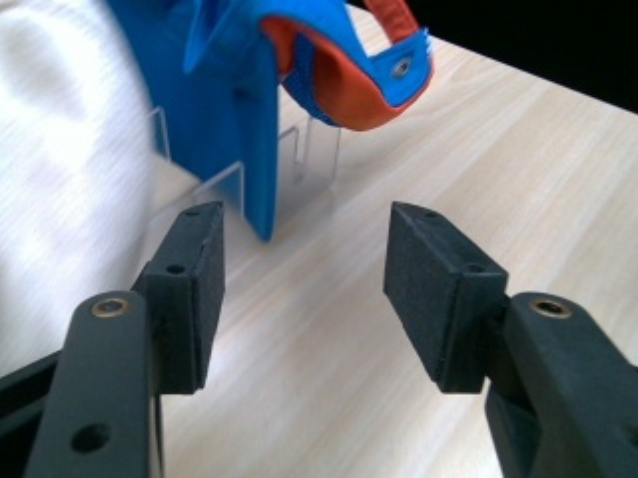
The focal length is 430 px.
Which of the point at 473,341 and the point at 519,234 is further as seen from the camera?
the point at 519,234

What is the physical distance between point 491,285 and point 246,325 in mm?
164

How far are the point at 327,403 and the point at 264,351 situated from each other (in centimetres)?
4.0

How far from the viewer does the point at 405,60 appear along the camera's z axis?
182mm

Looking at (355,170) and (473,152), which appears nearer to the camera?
(355,170)

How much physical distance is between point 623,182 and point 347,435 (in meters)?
0.264

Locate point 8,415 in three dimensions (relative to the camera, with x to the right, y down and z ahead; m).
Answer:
(-0.047, 0.027, 0.061)

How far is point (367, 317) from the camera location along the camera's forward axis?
0.770ft

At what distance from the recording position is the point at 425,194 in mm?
296

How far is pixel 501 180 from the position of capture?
0.311 metres

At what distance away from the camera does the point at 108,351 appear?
0.197 ft

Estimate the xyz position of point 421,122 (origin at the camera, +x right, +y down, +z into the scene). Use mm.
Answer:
(79, -91, 347)

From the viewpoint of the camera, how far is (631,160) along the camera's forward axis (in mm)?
333

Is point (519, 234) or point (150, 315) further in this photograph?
point (519, 234)

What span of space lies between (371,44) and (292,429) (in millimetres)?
356

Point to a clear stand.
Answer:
[310, 162]

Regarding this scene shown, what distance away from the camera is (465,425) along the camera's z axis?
204 millimetres

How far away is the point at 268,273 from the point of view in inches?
9.71
